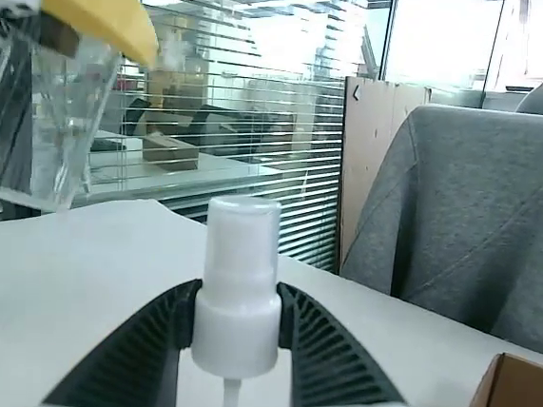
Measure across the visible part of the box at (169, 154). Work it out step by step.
True size ≈ 5.9 cm
Endpoints: (164, 168), (175, 139)
Apparent size = sqrt((175 - 164)^2 + (168 - 139)^2) = 31 px
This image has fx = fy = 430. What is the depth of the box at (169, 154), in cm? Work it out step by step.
Distance from the camera = focal length * true size / apparent size = 430 * 5.9 / 31 = 81.8 cm
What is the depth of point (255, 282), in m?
0.11
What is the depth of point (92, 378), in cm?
8.6
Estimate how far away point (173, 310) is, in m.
0.11
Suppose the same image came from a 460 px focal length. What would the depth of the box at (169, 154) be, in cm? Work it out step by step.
Distance from the camera = focal length * true size / apparent size = 460 * 5.9 / 31 = 87.5 cm
